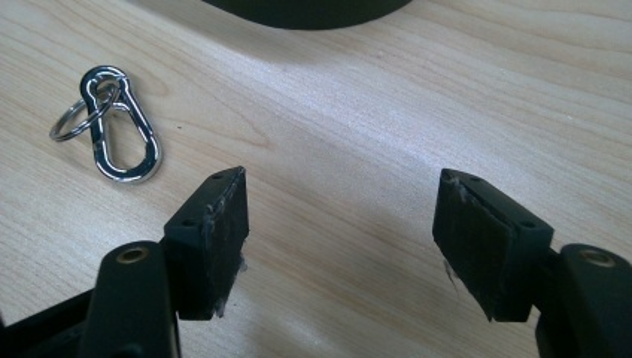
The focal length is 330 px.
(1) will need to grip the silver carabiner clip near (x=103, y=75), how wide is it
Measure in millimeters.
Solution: 21 millimeters
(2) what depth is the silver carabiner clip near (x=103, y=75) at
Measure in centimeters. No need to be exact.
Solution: 13 centimeters
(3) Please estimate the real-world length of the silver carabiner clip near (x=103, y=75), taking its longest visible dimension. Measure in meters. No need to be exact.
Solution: 0.05 meters
